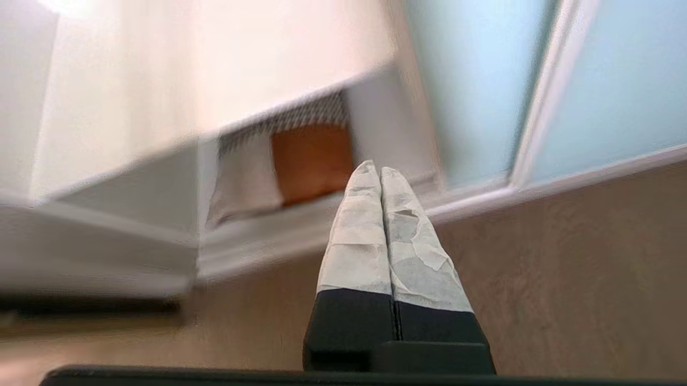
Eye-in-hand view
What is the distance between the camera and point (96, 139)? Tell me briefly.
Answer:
The depth of point (96, 139) is 641 mm.
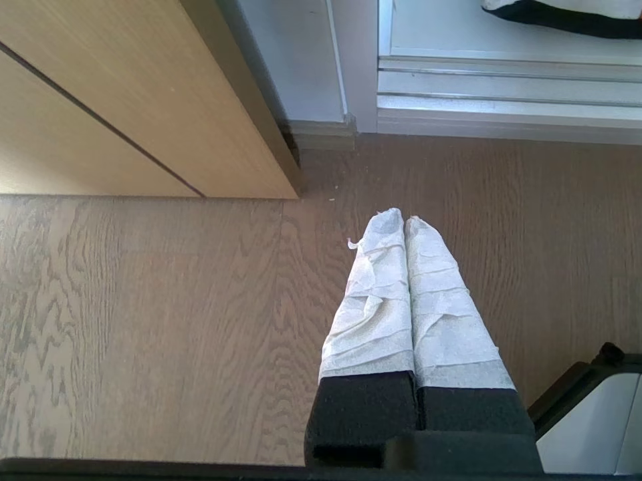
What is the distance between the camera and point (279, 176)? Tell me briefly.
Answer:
The depth of point (279, 176) is 622 mm.
